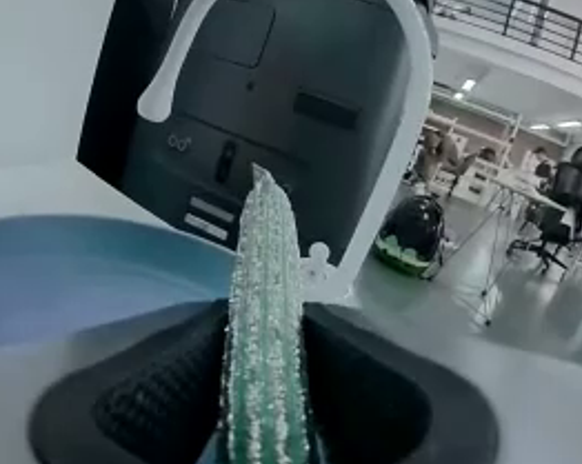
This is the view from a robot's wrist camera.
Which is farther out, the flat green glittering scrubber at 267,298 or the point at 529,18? point at 529,18
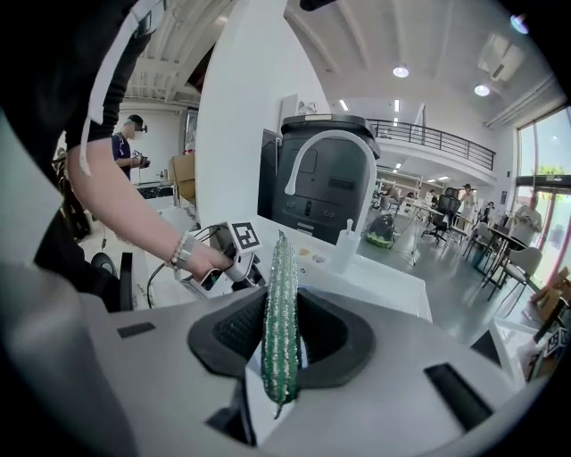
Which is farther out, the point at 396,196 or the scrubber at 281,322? point at 396,196
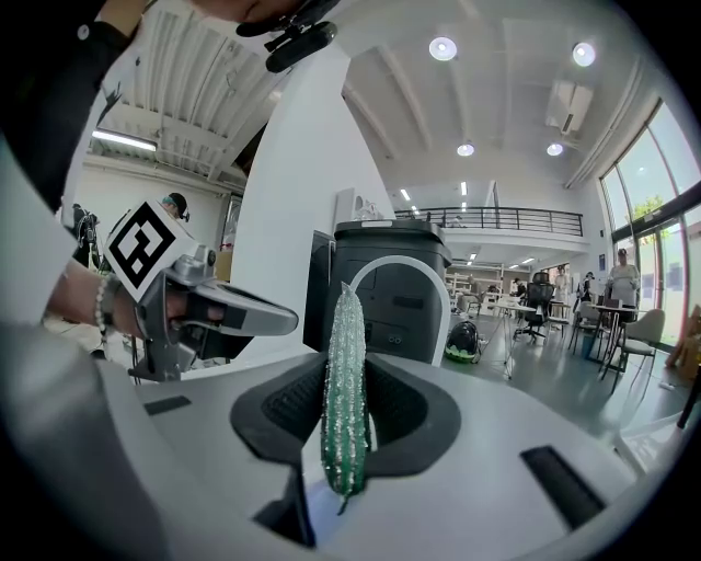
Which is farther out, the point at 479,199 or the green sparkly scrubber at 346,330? point at 479,199
